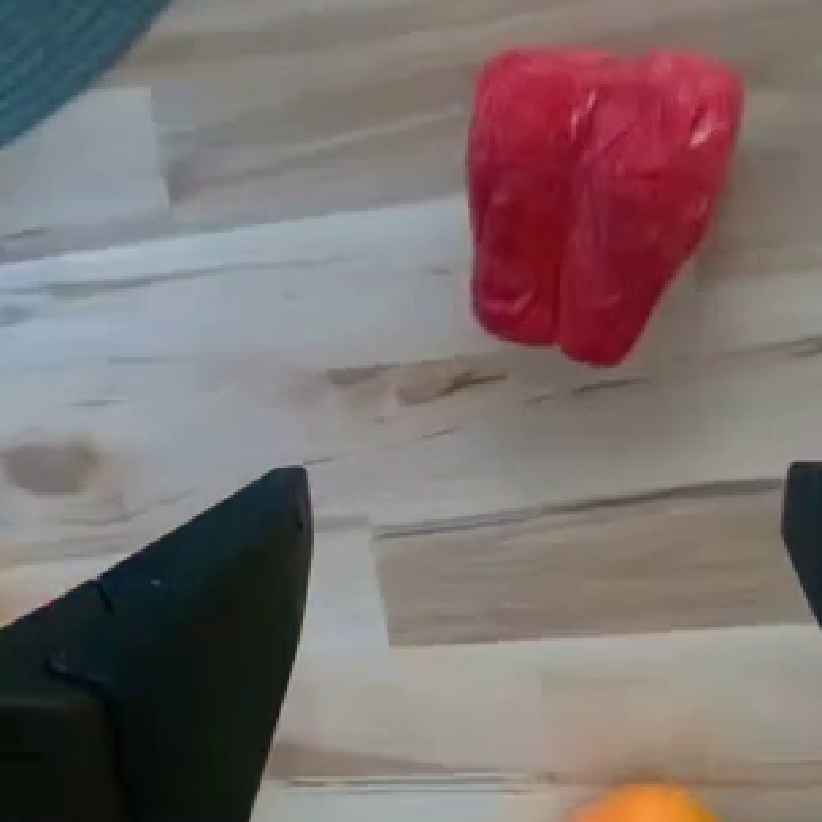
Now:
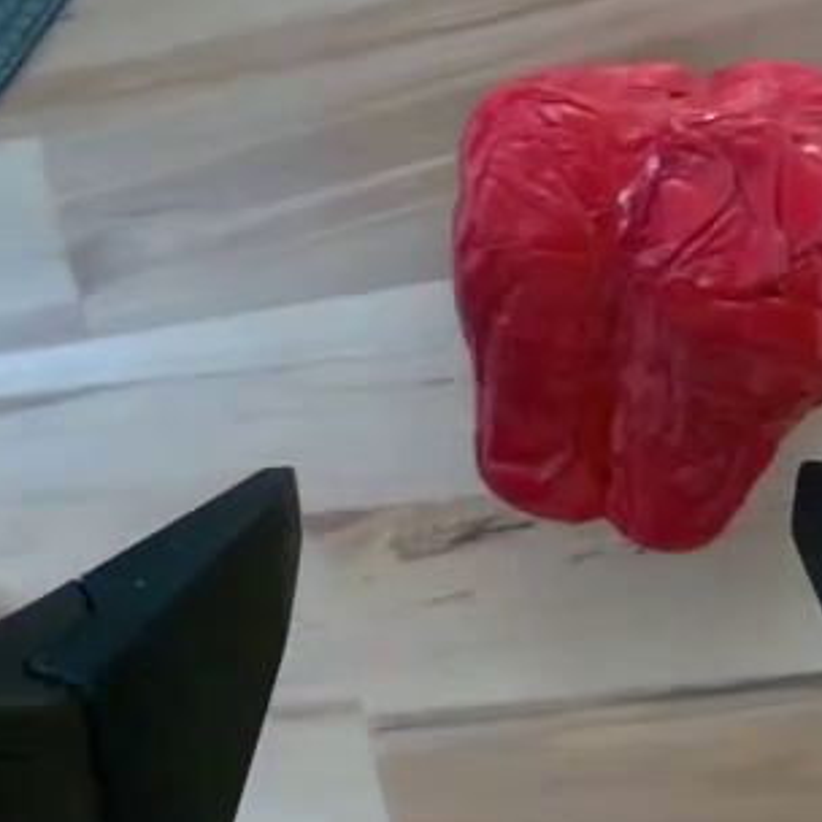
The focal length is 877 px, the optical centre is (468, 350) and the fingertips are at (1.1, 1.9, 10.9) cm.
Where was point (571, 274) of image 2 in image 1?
[541, 165]
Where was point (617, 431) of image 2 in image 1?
[565, 273]
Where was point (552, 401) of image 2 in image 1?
[525, 253]
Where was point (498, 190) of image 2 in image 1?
[498, 113]
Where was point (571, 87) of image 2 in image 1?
[544, 56]
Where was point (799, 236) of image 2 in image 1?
[673, 144]
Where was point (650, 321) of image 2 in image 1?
[587, 194]
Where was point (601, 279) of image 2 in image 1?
[559, 168]
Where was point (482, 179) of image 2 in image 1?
[488, 106]
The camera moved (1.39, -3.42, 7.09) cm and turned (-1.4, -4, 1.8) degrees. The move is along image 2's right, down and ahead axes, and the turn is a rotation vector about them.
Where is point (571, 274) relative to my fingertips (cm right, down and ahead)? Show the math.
In image 1: (541, 165)
Lens distortion: small
With the camera's turn undone = (541, 165) rotated by (1.4, 4, -1.8) degrees = (597, 138)
Parallax in y = 138 - 274 = -136 px
Pixels from centre = 138 - 350 = -212 px
Depth = (focal length * move down - pixels from centre * move ahead) / parallax = (877 * (-3.42) - (-212) * 7.09) / (-136) = (-2999.34 - (-1503.08)) / (-136) = -1496.26 / (-136) = 11.0 cm
Right of the camera = (x - centre x) * depth / focal length = (571 - 468) * 11.0 / 877 = 1.3 cm
Down from the camera = (y - centre y) * depth / focal length = (274 - 350) * 11.0 / 877 = -1.0 cm
Offset = (right, down, depth) - fingertips = (1.3, -1.0, 11.0) - (1.1, 1.9, 10.9) = (0.2, -2.9, 0.1) cm
Is that point where the fingertips would close? no
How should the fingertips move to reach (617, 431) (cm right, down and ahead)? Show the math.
In image 1: (565, 273)
Lens distortion: small
With the camera's turn undone = (565, 273) rotated by (1.4, 4, -1.8) degrees = (625, 246)
Parallax in y = 246 - 431 = -185 px
Pixels from centre = 246 - 350 = -104 px
Depth = (focal length * move down - pixels from centre * move ahead) / parallax = (877 * (-3.42) - (-104) * 7.09) / (-185) = (-2999.34 - (-737.36)) / (-185) = -2261.98 / (-185) = 12.2 cm
Right of the camera = (x - centre x) * depth / focal length = (617 - 468) * 12.2 / 877 = 2.1 cm
Down from the camera = (y - centre y) * depth / focal length = (431 - 350) * 12.2 / 877 = 1.1 cm
Offset = (right, down, depth) - fingertips = (2.1, 1.1, 12.2) - (1.1, 1.9, 10.9) = (1.0, -0.8, 1.3) cm
Is that point where the fingertips would close? maybe
